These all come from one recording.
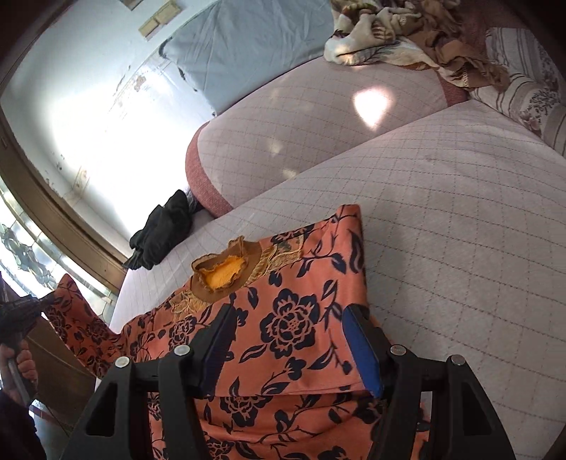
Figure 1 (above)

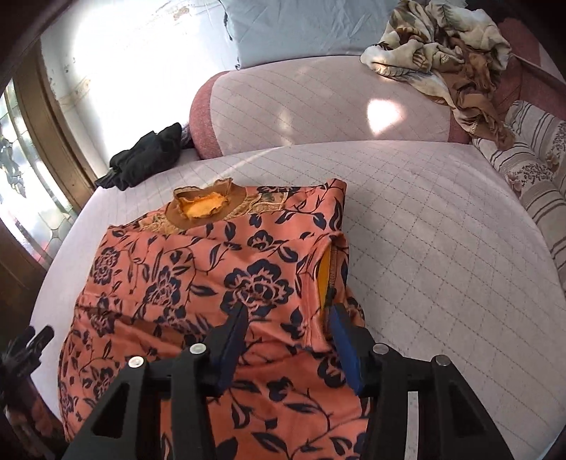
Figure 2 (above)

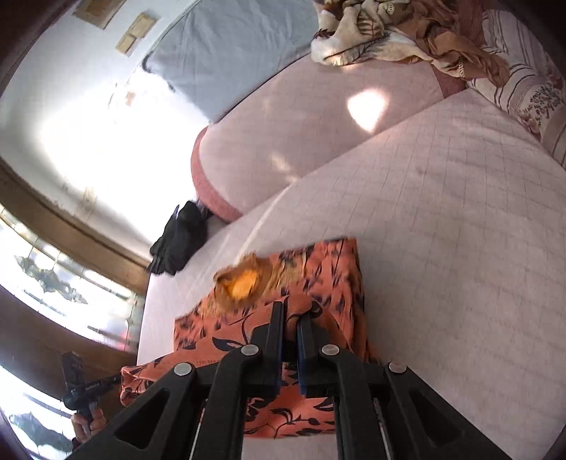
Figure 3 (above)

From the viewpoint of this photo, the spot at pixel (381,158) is 35.5 cm away.
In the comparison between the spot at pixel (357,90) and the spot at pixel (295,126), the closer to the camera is the spot at pixel (357,90).
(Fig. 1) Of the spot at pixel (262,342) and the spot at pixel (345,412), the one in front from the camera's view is the spot at pixel (345,412).
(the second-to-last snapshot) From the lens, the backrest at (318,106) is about 43.1 cm away.
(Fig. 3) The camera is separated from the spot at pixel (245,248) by 49.2 cm.
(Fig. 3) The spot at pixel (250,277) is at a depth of 41.4 cm.
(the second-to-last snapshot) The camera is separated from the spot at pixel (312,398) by 15.3 cm.
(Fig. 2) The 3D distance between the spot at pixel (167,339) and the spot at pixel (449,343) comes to 31.1 cm.
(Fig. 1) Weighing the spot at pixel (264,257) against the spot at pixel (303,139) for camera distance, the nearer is the spot at pixel (264,257).
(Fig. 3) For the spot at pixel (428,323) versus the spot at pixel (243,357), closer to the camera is the spot at pixel (243,357).
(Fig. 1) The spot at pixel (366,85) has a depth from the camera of 34.7 cm.
